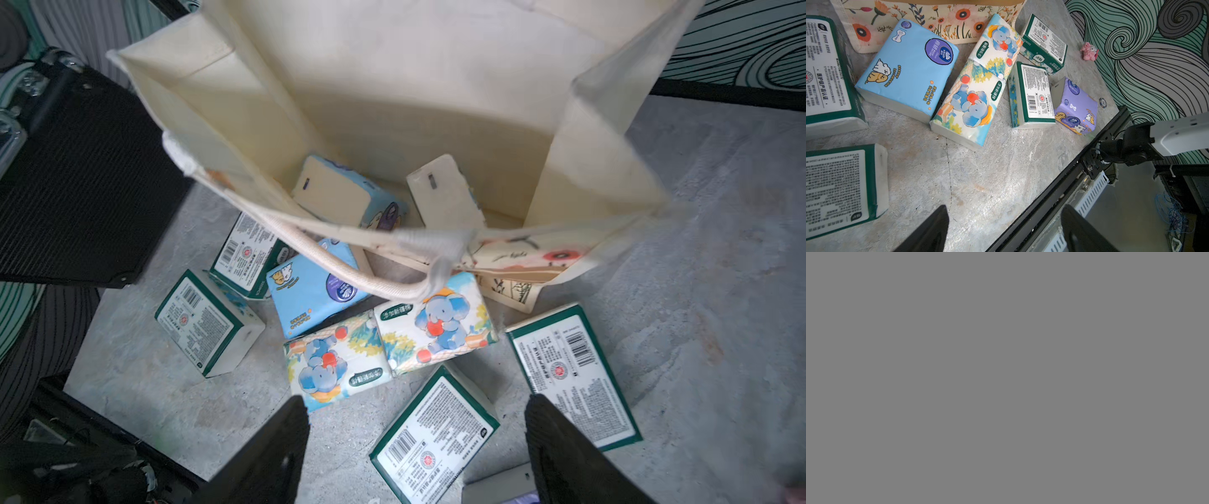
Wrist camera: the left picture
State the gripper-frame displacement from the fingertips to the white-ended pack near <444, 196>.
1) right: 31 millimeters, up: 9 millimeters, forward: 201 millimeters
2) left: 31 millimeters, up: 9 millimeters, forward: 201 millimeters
1) right: 31 millimeters, up: 9 millimeters, forward: 201 millimeters

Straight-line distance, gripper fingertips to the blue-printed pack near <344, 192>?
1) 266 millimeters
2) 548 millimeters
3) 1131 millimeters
1) 266 millimeters

